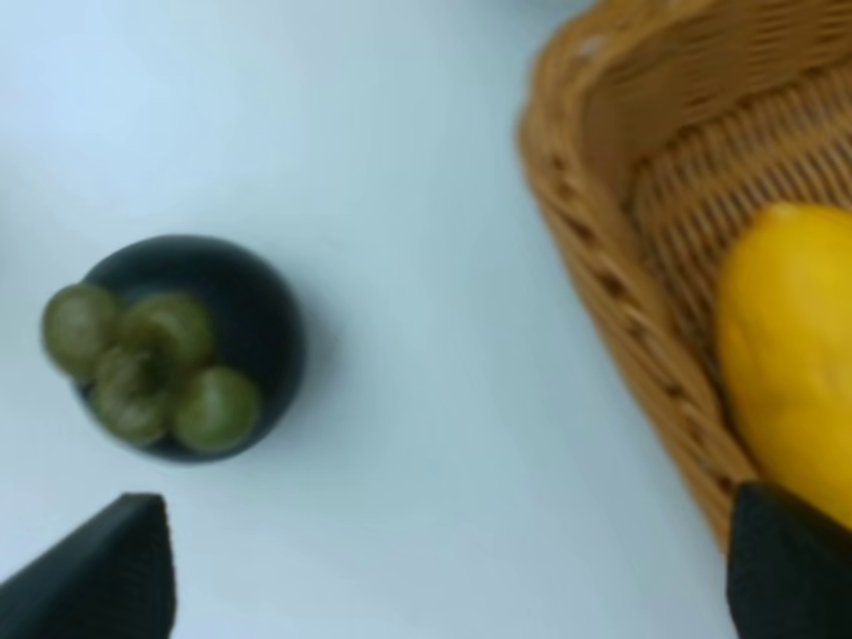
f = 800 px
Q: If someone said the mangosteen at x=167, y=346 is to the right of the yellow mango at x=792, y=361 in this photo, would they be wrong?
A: yes
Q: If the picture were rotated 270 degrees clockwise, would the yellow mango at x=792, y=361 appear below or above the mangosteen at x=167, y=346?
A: above
